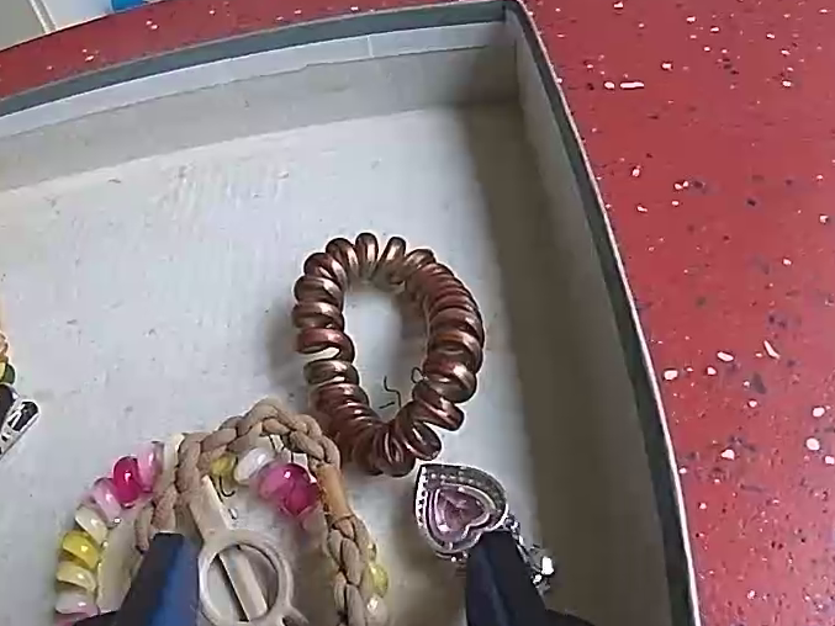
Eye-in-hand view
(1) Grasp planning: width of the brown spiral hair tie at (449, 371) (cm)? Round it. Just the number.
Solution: 4
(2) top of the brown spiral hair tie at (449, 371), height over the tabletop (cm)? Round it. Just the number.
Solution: 3
